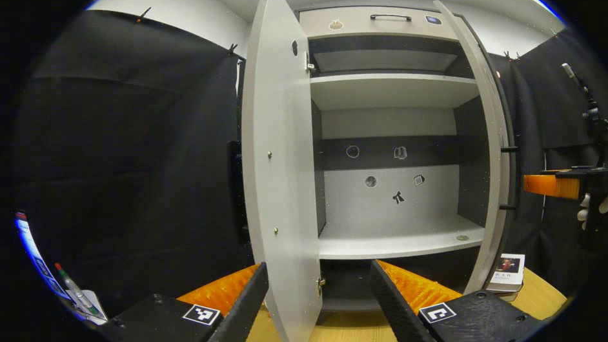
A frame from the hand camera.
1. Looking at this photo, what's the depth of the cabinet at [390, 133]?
63.4 cm.
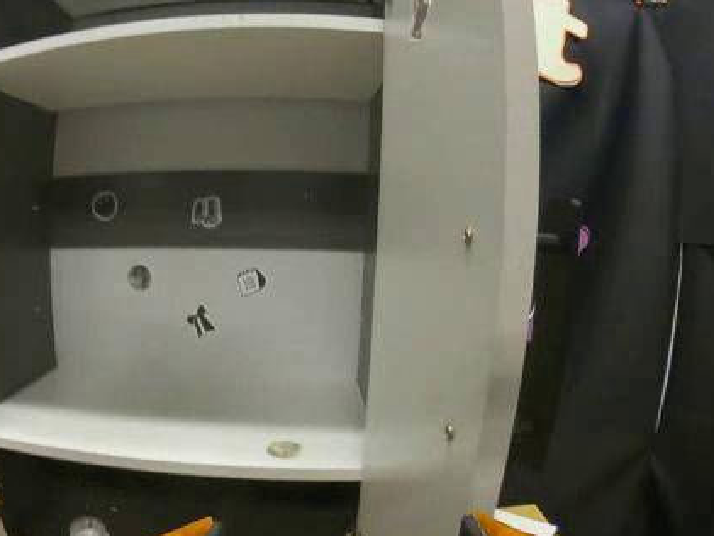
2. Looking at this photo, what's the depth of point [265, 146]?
62.9 cm.
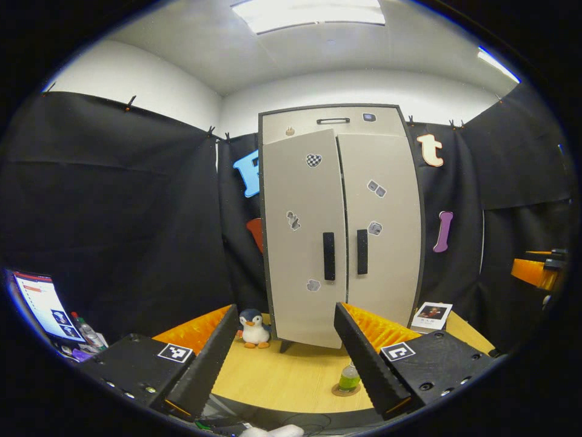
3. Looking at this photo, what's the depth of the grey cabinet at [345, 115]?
56.4 cm.
